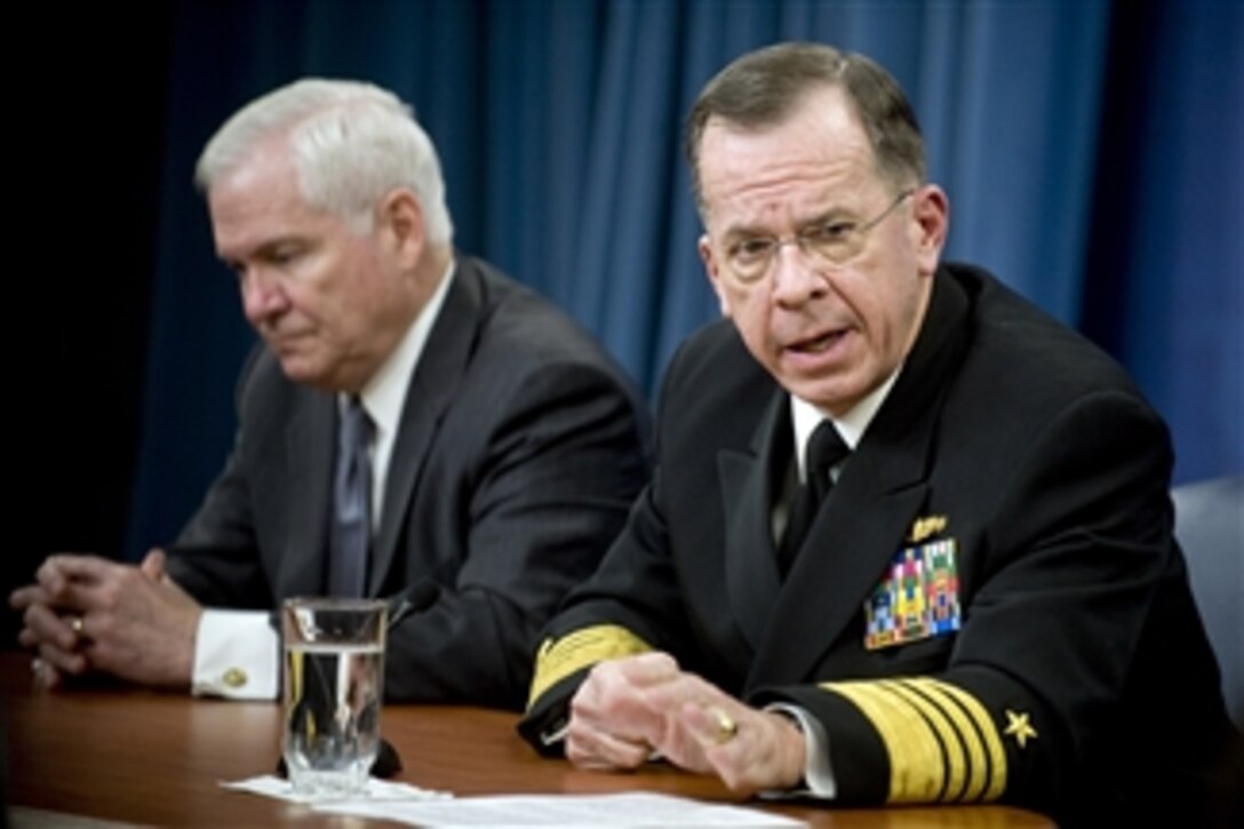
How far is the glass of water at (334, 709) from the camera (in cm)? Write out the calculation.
Edges: (334, 598), (334, 795)
True span ≈ 18.8 cm
Span in the image = 795 − 598 = 197 px
Focal length ≈ 4230 px
Distance = focal length × true span ÷ span in the image = 4230 × 18.8 ÷ 197 = 403.7 cm
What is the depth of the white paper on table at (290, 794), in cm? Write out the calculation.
Edges: (223, 787), (449, 793)
True span ≈ 22.0 cm
Span in the image = √((449 − 223)² + (793 − 787)²) = 226 px
Distance = focal length × true span ÷ span in the image = 4230 × 22.0 ÷ 226 = 411.8 cm
